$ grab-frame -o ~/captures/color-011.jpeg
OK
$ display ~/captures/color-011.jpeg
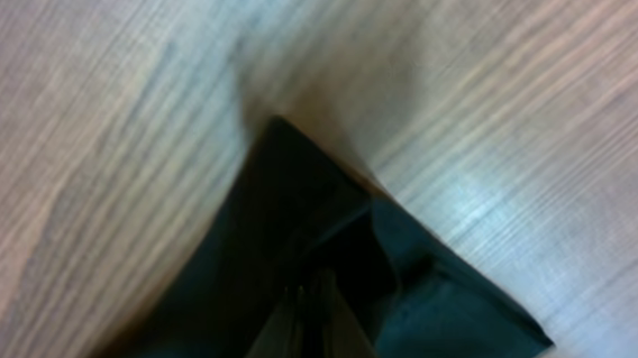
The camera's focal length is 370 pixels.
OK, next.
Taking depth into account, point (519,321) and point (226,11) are ten inches apart.
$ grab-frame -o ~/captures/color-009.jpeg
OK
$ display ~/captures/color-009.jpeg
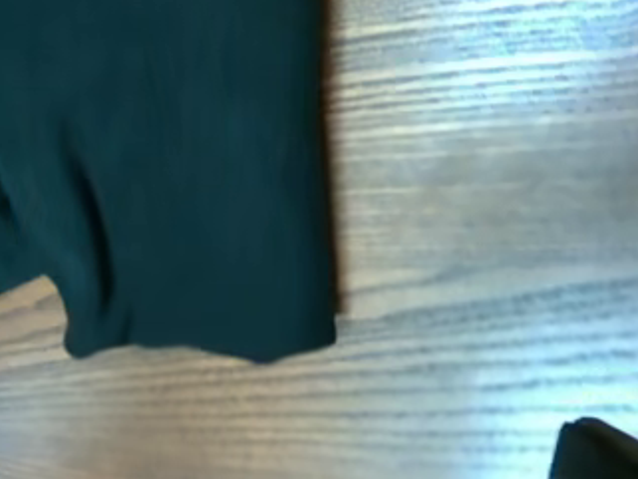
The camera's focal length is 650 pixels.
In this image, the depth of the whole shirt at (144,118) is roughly eleven inches.
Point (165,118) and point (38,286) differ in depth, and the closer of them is point (165,118).
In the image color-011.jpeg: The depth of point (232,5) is seven inches.
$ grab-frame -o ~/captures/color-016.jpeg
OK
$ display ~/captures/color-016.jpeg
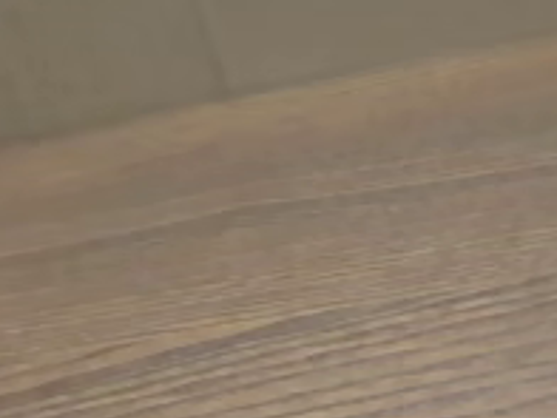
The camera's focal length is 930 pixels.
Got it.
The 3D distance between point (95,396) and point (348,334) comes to four inches.
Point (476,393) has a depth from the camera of fourteen inches.
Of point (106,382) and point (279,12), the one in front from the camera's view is point (106,382).
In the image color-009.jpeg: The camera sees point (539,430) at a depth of ten inches.
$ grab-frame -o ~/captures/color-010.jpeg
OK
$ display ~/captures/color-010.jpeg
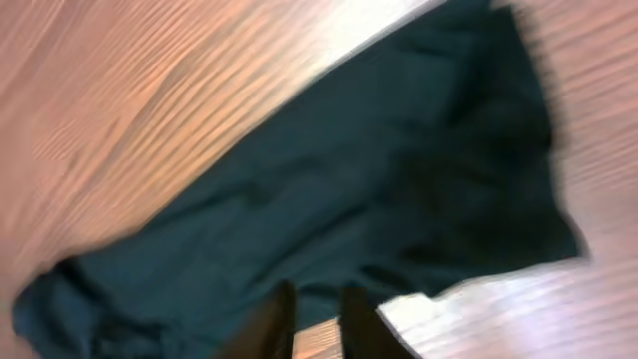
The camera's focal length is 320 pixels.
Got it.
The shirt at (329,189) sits ten inches from the camera.
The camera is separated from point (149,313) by fourteen inches.
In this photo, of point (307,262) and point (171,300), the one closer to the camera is point (307,262).
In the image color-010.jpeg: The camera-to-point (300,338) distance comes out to twelve inches.
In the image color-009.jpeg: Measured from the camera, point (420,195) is ten inches away.
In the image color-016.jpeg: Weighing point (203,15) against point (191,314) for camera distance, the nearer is point (191,314).
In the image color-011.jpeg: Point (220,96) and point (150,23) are two inches apart.
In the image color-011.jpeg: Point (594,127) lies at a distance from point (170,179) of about nine inches.
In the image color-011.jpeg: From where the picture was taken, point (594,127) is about eight inches away.
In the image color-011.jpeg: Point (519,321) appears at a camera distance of nine inches.
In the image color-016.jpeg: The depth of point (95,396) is sixteen inches.
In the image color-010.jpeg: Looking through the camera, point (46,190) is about fourteen inches away.
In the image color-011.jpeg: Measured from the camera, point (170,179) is eight inches away.
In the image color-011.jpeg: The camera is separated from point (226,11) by seven inches.
